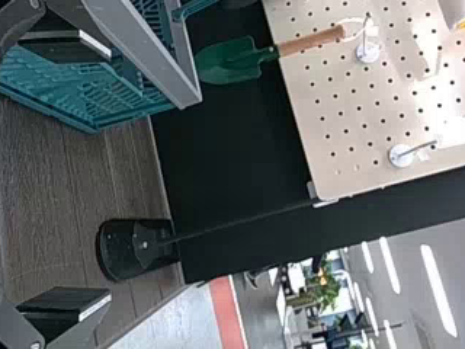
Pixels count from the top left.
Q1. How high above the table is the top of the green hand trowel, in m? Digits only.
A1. 0.346

